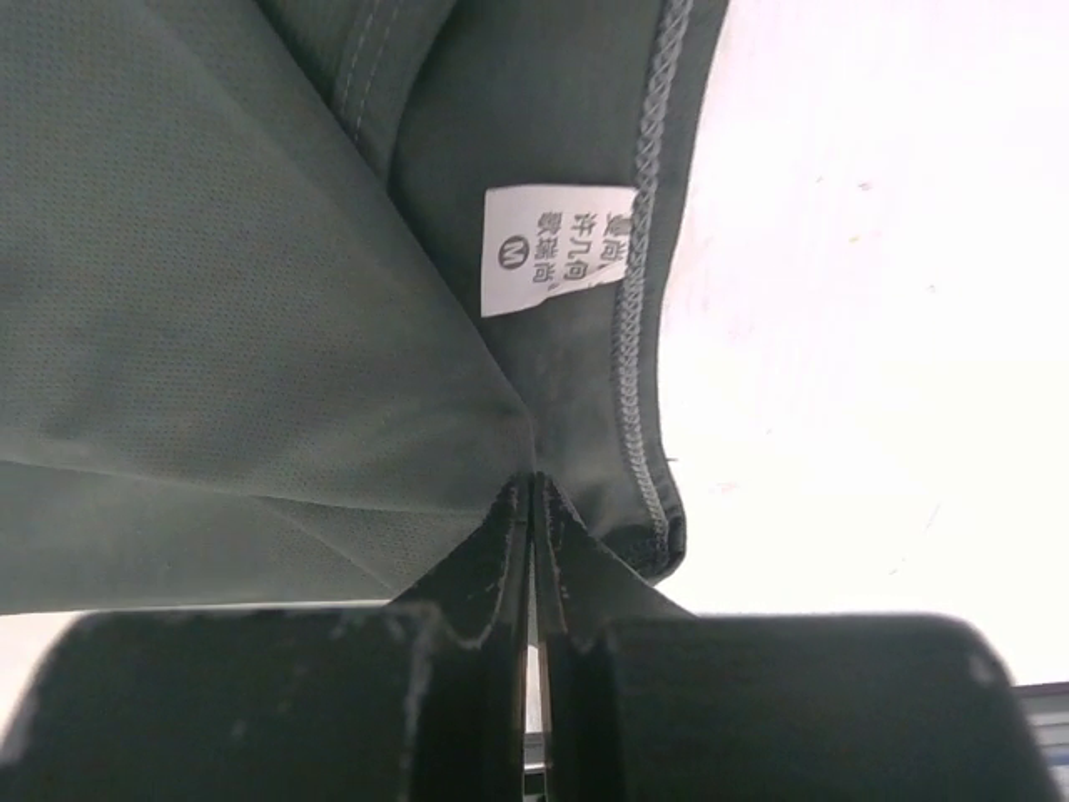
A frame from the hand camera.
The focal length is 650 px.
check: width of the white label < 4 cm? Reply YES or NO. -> YES
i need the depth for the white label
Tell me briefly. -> Its depth is about 11.4 cm.
